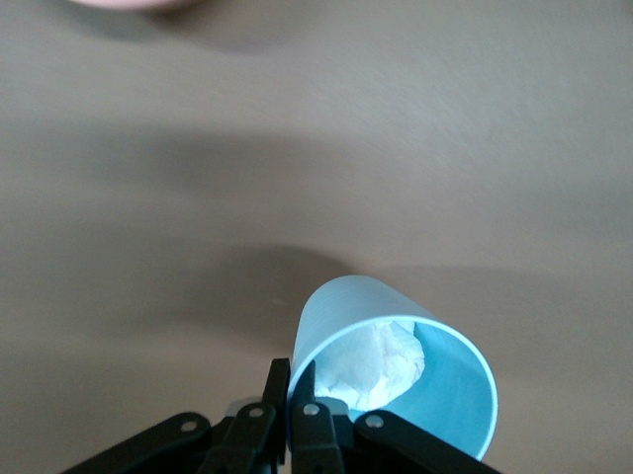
Depth comparison of the point at 514,85 and the blue cup located at 447,385: the farther is the point at 514,85.
In the depth comparison of the point at 479,400 and the point at 382,140, the closer one is the point at 479,400.
Relative to the camera, the point at 278,361 sits at a depth of 15.6 cm.
The depth of the point at 283,197 is 22.7 cm.
Of the point at 440,297 and the point at 99,434, the one farther from the camera is the point at 99,434.
The blue cup located at 447,385 lies at a distance from the point at 278,361 of about 7.6 cm.
A string stretched from the point at 514,85 to the point at 440,297 would measure 12.9 cm.
